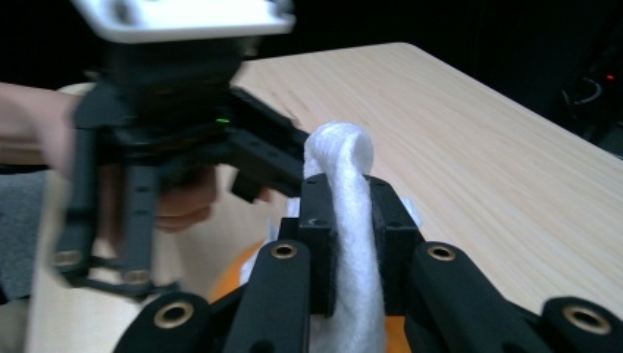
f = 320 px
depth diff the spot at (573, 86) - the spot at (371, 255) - 139.2cm
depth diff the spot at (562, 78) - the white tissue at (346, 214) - 125.6cm
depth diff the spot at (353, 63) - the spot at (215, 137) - 39.8cm
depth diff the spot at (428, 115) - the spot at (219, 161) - 28.3cm
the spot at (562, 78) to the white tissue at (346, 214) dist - 169.5cm
